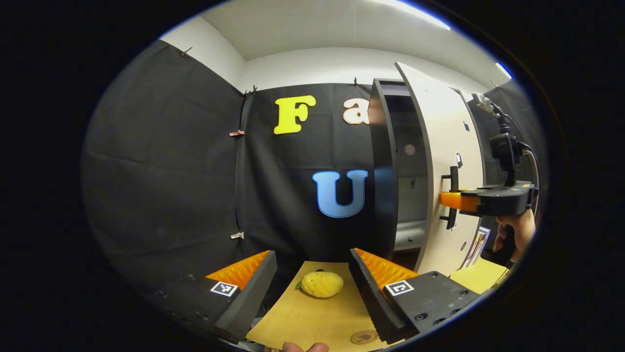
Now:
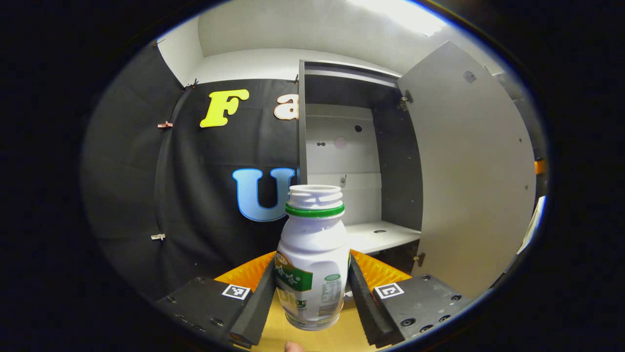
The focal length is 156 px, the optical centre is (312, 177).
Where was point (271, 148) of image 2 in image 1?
[345, 151]
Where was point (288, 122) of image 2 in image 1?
[358, 126]
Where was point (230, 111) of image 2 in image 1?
[302, 118]
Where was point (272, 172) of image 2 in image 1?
[348, 173]
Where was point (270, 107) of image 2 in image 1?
[338, 112]
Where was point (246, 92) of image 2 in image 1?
[312, 98]
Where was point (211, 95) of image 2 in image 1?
[277, 101]
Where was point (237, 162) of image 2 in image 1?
[316, 166]
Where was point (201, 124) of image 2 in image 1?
[275, 131]
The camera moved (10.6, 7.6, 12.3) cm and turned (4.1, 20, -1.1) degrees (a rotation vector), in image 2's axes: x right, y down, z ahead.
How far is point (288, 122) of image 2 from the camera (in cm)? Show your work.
In image 1: (358, 126)
Lens distortion: too large to triangulate
Depth ≈ 85.9 cm
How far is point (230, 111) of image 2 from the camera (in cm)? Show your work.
In image 1: (302, 118)
Lens distortion: too large to triangulate
Depth ≈ 76.6 cm
